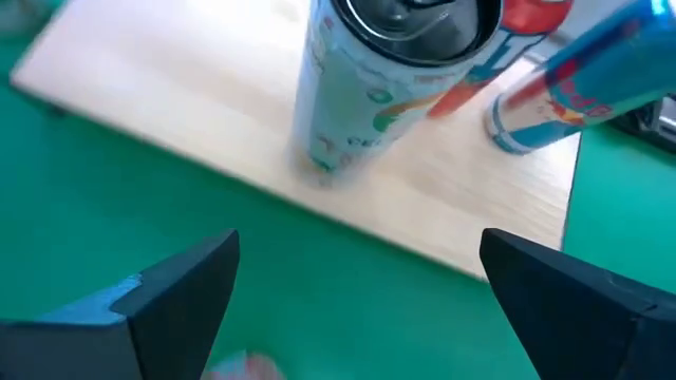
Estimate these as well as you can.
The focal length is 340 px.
Is the blue can at x=608, y=74 higher or lower than the gripper's aim point in the wrist camera, and by what distance in centimeters? Roughly is fine. Spell it out.
Up: five centimetres

How far laterally do the gripper fingers have to travel to be aligned with the blue can at x=608, y=74 in centimeters? Roughly is fine. Spell it out.
Right: thirteen centimetres

How far forward must the end effector still travel before its fingertips draw level with the red Fanta can at x=533, y=17 in centimeters? Roughly is fine. Spell it out.
Eight centimetres

Relative to the hand, does the red Fanta can at x=533, y=17 fall on the left or right?
Right

How far is the blue can at x=608, y=74 in front of your fingers, counting only the direction they point in centimeters? Roughly is fine. Spell it out.
Nine centimetres

